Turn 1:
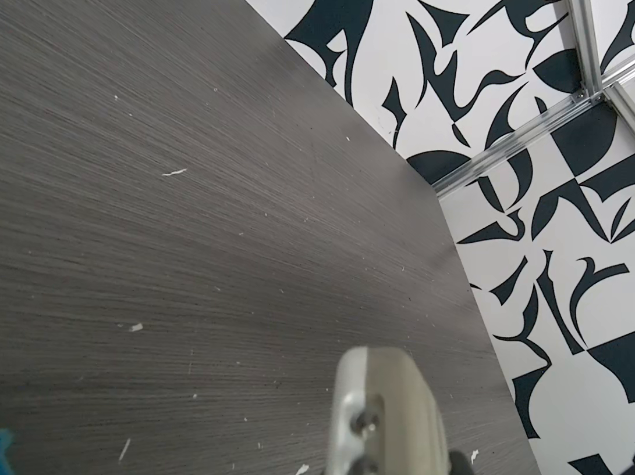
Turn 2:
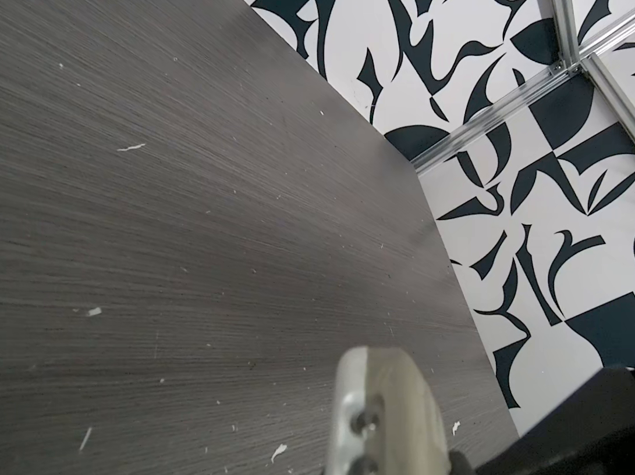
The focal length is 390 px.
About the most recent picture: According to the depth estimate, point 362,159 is 65 cm from the camera.
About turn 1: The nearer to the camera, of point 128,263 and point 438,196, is point 128,263.
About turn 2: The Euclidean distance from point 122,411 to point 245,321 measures 10 cm.
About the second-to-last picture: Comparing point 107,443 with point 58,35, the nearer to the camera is point 107,443.
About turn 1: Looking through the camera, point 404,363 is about 7 cm away.
